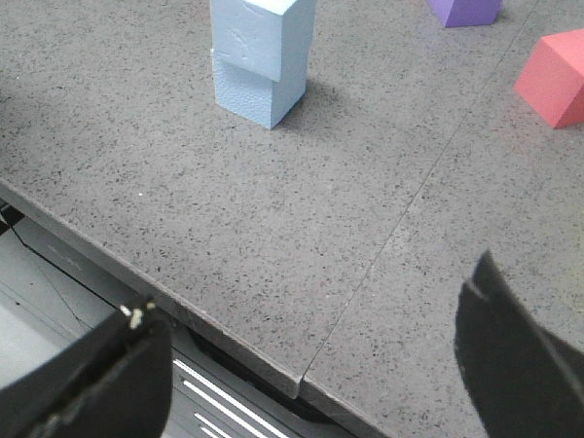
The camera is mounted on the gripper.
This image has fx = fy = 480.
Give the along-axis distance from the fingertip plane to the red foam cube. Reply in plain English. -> The fingertips would draw level with the red foam cube after a forward move of 33.7cm.
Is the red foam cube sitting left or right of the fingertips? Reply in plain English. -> From the hand's current position, the red foam cube is to the right.
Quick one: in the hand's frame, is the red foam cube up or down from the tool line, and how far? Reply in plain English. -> According to the wrist camera, the red foam cube sits relative to the claw's center line at 1.3cm up.
